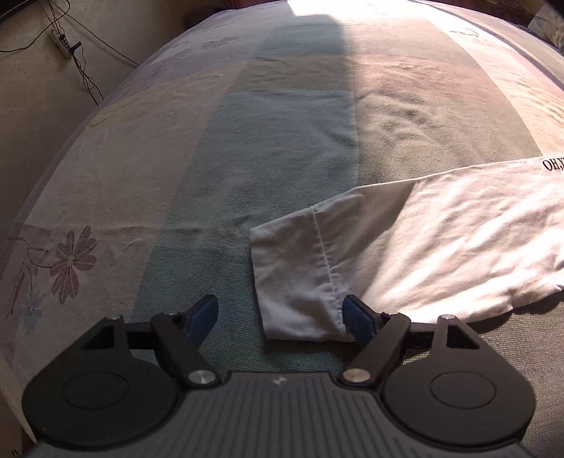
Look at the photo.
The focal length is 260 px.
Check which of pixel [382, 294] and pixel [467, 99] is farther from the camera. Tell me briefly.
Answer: Pixel [467, 99], by depth.
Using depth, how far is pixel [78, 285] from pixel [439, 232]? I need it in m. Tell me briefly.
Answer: About 0.340 m apart.
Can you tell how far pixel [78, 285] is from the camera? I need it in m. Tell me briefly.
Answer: About 0.219 m.
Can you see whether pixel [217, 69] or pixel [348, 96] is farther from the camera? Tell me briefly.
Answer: It's pixel [217, 69].
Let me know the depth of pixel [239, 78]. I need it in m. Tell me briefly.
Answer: 0.349 m from the camera.
